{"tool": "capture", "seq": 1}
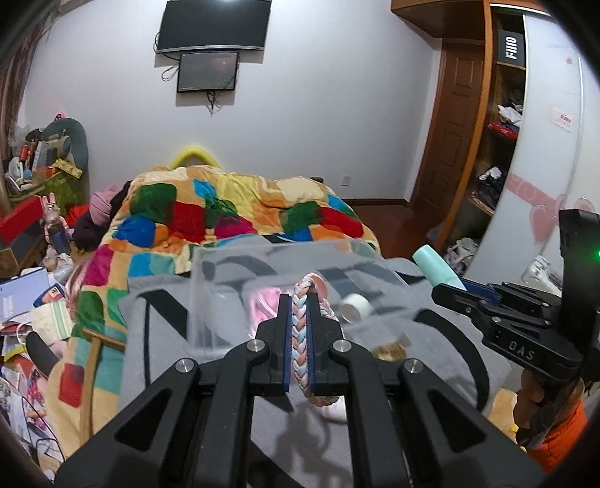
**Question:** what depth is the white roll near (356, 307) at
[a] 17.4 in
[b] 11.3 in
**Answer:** b

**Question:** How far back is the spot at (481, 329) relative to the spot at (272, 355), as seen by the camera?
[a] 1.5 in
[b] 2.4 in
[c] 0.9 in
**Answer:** a

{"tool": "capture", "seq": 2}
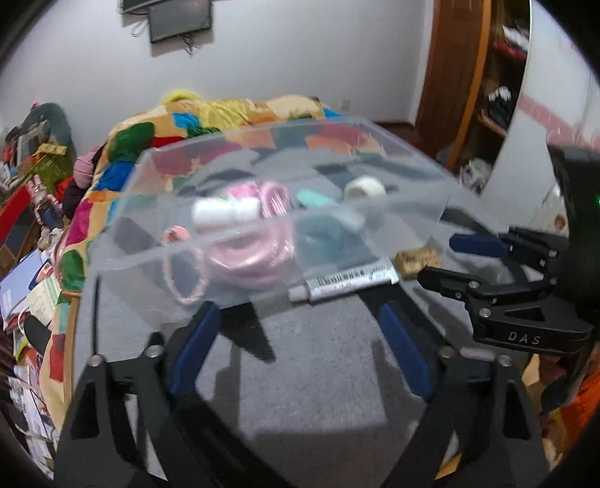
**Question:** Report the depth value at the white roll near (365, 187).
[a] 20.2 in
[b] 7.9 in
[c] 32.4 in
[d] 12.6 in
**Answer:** b

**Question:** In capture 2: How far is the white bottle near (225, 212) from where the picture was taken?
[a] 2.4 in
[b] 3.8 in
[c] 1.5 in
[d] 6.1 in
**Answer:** d

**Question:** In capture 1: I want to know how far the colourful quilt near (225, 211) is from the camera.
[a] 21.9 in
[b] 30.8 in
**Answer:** b

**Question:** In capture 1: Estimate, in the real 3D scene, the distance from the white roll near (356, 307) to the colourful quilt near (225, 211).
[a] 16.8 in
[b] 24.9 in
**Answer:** b

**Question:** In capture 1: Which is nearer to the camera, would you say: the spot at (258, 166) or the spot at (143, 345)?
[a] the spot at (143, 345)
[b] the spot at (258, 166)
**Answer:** a

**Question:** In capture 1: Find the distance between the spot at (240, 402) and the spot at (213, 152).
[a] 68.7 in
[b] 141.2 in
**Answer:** a

